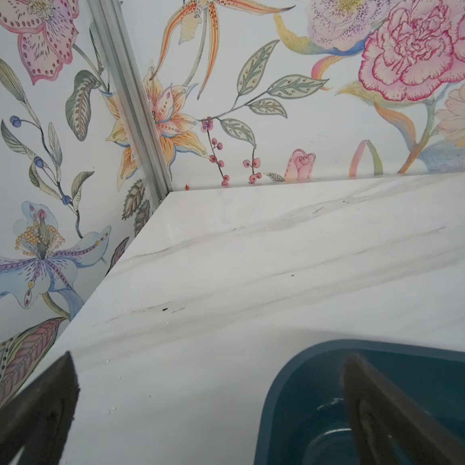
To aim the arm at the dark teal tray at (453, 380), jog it 4.9in right and 1.6in down.
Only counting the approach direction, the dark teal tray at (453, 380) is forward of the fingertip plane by 1.0in.
